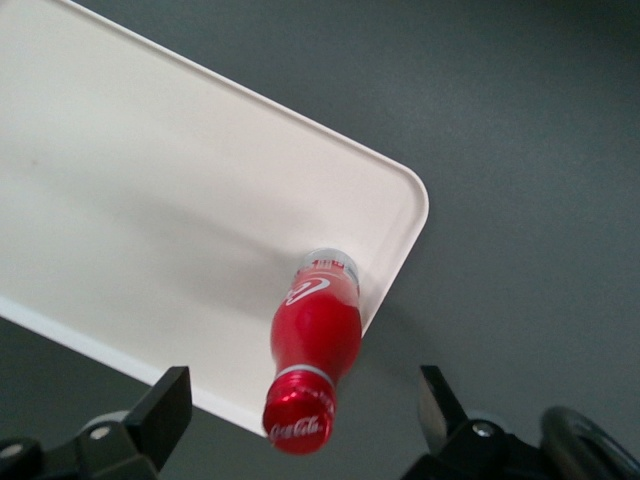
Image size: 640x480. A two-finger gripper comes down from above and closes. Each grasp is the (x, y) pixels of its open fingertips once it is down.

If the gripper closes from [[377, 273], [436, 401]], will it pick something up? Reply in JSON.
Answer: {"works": false, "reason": "misses"}

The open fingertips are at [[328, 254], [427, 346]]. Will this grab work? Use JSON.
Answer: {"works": false, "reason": "misses"}

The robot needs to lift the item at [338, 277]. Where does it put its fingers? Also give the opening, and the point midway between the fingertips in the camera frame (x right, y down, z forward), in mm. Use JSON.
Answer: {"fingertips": [[251, 355], [361, 366]], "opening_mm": 51, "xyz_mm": [-8, 55, 175]}

